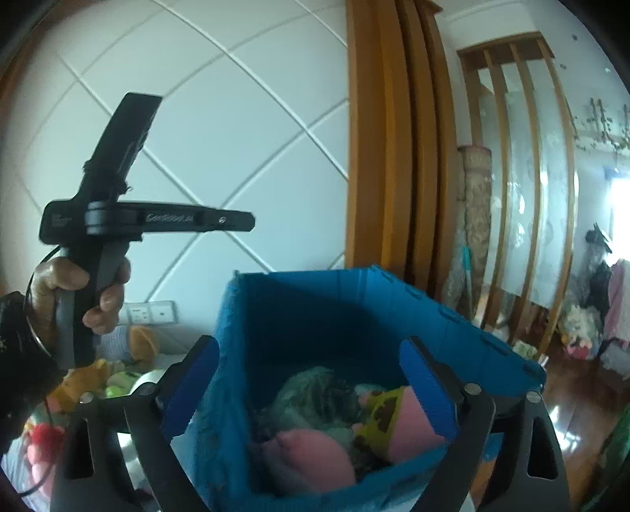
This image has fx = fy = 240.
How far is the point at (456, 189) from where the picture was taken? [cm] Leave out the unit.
85.0
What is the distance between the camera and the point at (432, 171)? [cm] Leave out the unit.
77.2
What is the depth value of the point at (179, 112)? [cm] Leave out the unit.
55.9
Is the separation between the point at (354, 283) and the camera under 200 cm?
yes
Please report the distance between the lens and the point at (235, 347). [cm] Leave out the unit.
36.7
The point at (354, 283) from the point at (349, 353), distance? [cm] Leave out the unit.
22.9
